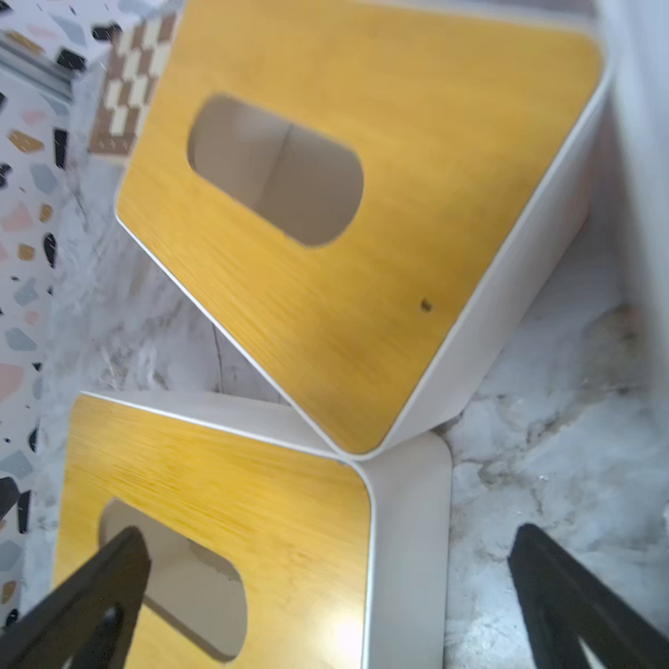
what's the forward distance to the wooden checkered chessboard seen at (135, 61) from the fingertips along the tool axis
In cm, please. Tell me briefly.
36.5 centimetres in the pointing direction.
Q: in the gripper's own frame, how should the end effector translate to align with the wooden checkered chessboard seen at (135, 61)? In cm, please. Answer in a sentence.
That's 19.1 centimetres to the left and 14.5 centimetres up.
